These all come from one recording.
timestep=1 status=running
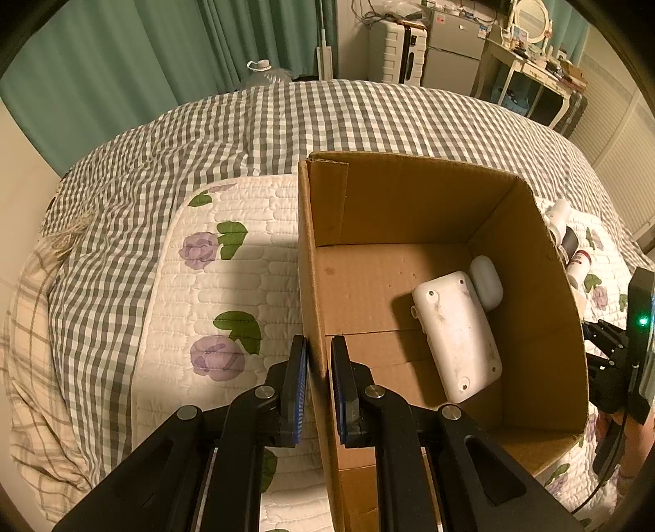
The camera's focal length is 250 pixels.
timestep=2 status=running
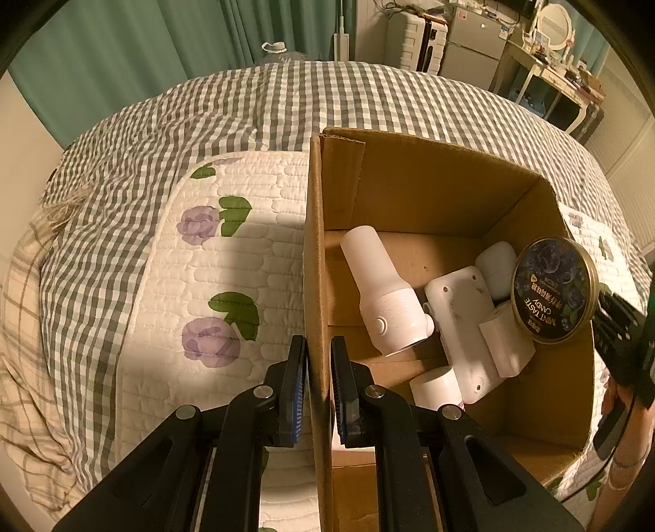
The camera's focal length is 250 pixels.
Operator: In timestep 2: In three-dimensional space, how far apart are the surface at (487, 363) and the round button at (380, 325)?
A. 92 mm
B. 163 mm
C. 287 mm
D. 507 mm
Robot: A. 92 mm
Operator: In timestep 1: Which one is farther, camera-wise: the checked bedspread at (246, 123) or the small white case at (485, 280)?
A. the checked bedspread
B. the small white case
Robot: A. the checked bedspread
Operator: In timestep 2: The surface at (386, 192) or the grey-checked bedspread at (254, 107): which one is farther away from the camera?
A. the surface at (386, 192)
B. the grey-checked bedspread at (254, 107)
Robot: B. the grey-checked bedspread at (254, 107)
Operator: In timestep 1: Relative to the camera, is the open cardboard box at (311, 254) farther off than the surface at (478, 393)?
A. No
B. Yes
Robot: A. No
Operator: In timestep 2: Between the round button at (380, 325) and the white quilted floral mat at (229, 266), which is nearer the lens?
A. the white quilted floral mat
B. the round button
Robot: B. the round button
